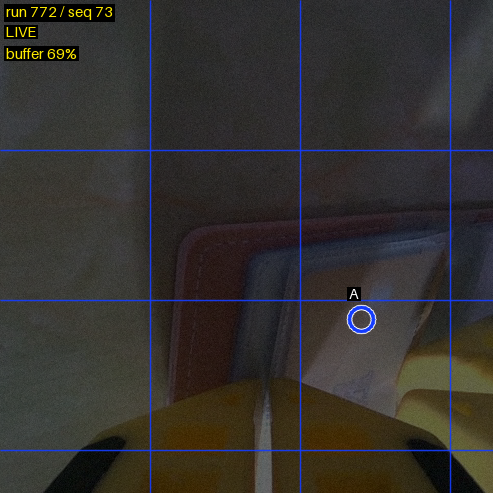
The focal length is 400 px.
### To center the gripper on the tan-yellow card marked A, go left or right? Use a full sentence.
From the hand's current position, the tan-yellow card marked A is to the right.

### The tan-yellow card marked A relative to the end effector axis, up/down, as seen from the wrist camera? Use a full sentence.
Viewed through the wrist-mounted camera, the tan-yellow card marked A is displaced vertically from the gripper's boresight by 0.2 inches up.

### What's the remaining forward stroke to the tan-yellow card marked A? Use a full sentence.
Along where the gripper points, the separation between its tips and the tan-yellow card marked A is 0.6 inches.

